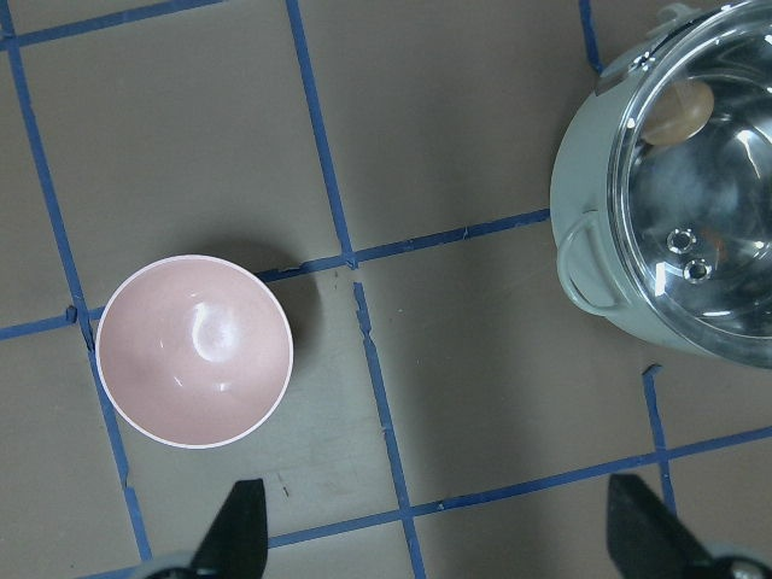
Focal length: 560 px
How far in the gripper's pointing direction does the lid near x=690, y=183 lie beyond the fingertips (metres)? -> About 0.305 metres.
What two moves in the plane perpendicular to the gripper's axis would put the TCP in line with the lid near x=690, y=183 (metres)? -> Right by 0.232 metres, up by 0.113 metres.
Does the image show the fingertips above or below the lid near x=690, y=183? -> Below.
